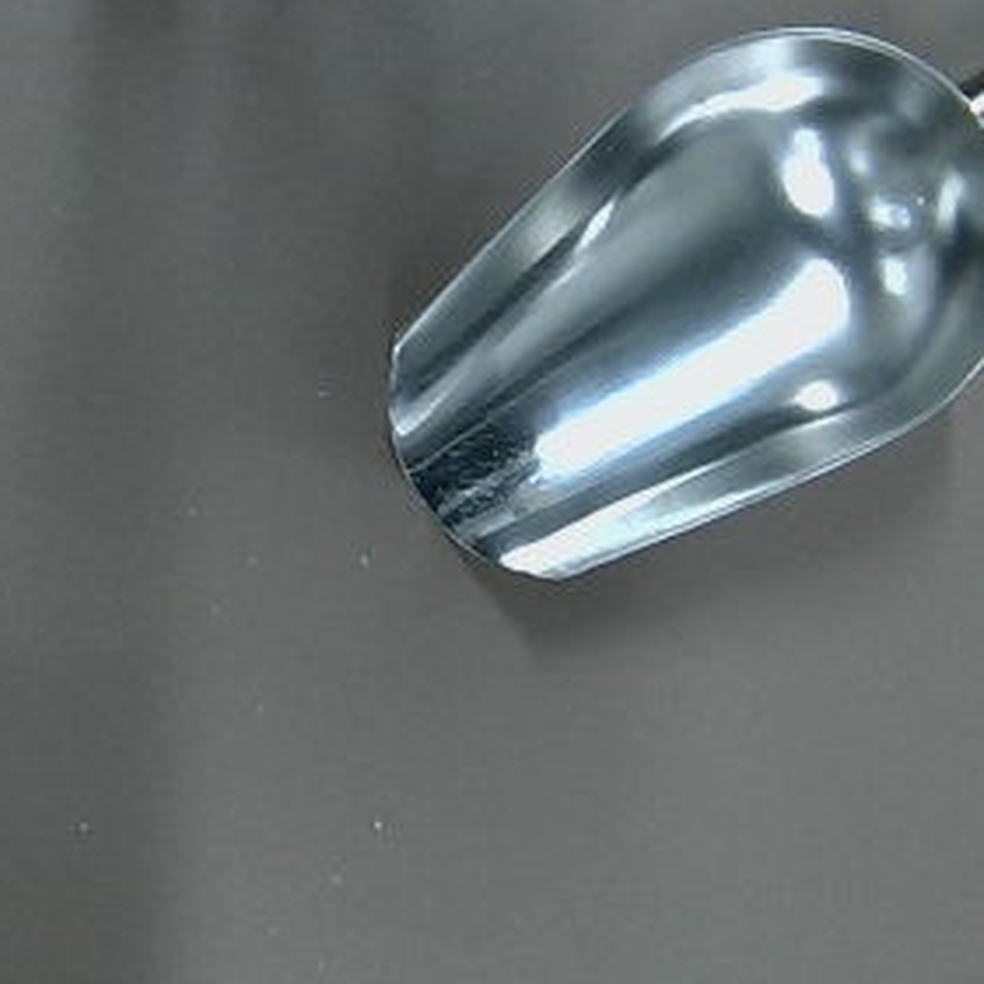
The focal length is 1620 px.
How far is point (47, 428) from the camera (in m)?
0.401
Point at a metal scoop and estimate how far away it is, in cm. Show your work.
Location: (765, 274)
Edge pixels: (801, 29), (973, 374)
Size in pixels = √((973 - 801)² + (374 - 29)²) = 385 px
Physical size ≈ 8.7 cm
Distance from the camera = focal length · physical size / size in pixels = 1620 · 8.7 / 385 = 36.6 cm
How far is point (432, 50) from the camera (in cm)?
41.1
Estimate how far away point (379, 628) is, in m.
0.393
